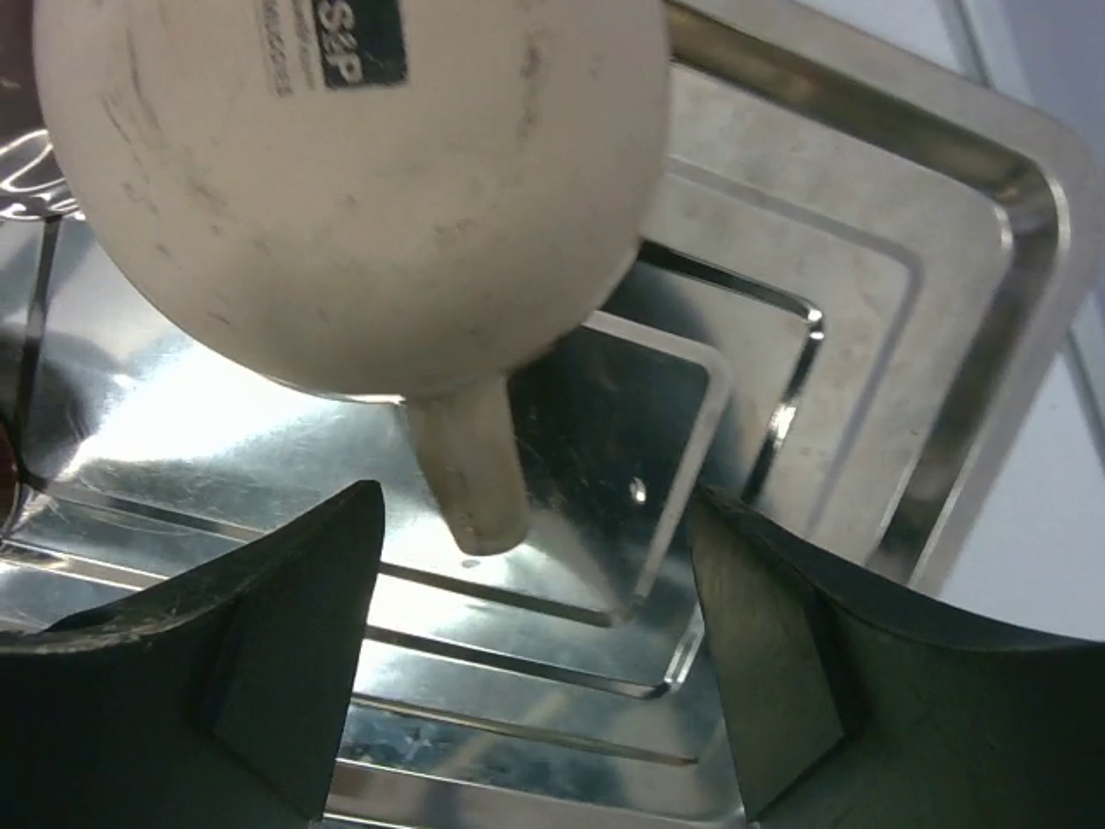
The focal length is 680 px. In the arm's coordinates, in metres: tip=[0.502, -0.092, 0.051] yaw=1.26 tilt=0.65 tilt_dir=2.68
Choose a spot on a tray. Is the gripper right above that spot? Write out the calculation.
Tray: pixel (896, 259)
Going straight down, the gripper lands at: (521, 446)
Gap right in the image ≈ 0.104 m
Gap up in the image ≈ 0.051 m
Image right, in the arm's axes = (cos(yaw), sin(yaw)) = (cos(1.26), sin(1.26)) = (0.306, 0.952)
Image up, in the arm's axes = (-sin(yaw), cos(yaw)) = (-0.952, 0.306)
Move = gap right * image right + gap up * image up = 0.104 * (0.306, 0.952) + 0.051 * (-0.952, 0.306) = (-0.017, 0.115) m
Goal = tip + move = (0.502, -0.092) + (-0.017, 0.115) = (0.485, 0.023) m
Distance to move = sqrt((-0.017)^2 + 0.115^2) = 0.116 m
Lined up (within 0.02 m)? 0.116 >= 0.02, so no
